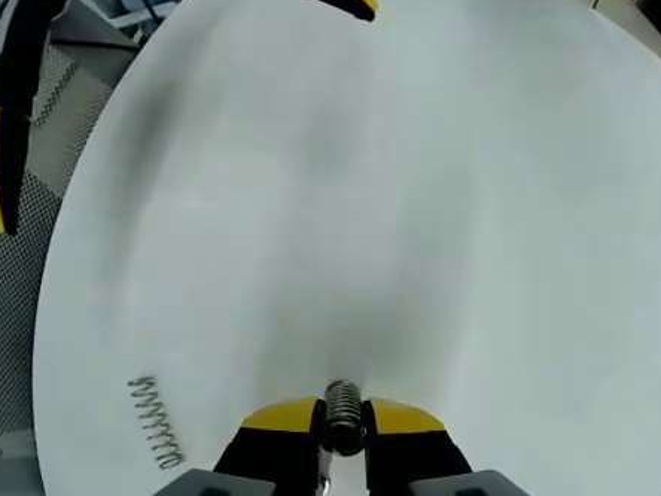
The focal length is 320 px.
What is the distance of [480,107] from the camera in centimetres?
17.0

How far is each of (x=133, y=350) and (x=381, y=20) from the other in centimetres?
27.8

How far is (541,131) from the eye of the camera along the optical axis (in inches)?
6.54

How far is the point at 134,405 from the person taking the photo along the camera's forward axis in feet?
0.449

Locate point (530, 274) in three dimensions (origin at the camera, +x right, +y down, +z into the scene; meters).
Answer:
(0.108, 0.013, 0.146)

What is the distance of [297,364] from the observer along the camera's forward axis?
141mm

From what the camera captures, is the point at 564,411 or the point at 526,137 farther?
the point at 526,137

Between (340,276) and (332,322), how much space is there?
0.022m

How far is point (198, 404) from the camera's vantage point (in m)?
0.137

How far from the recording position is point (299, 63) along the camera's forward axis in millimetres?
182

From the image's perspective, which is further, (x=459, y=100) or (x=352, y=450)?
(x=459, y=100)

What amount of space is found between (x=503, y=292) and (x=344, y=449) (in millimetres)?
110

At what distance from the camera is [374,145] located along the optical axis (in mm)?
165

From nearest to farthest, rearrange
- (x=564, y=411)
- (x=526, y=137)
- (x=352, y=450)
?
(x=352, y=450), (x=564, y=411), (x=526, y=137)

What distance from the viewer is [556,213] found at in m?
0.153

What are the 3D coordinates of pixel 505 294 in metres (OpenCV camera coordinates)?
(0.090, 0.023, 0.144)

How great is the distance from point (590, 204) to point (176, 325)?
0.851 feet

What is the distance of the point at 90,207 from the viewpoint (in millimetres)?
166

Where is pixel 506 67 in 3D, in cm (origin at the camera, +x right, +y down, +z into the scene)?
(12.9, -13.6, 18.0)

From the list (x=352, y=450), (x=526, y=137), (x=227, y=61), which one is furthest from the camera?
(x=227, y=61)

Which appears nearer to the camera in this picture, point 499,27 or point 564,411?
point 564,411

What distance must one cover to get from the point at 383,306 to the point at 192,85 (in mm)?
189

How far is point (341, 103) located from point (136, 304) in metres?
0.164
